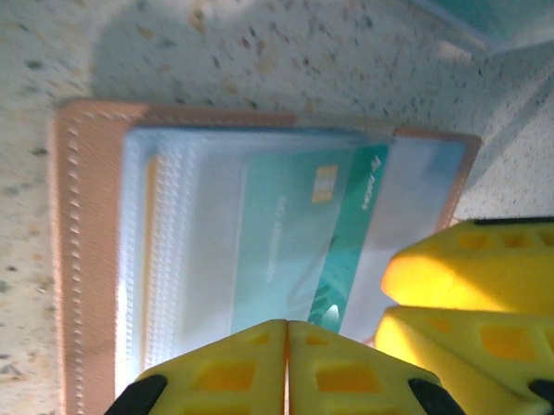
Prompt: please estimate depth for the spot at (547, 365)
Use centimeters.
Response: 7.2 centimeters.

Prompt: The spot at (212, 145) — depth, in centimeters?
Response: 7.7 centimeters.

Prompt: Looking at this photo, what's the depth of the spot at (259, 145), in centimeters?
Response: 8.5 centimeters.

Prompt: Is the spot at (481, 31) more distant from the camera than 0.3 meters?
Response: No.

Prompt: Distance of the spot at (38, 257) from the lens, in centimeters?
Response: 7.7 centimeters.

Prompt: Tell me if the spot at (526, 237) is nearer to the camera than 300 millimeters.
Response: Yes.

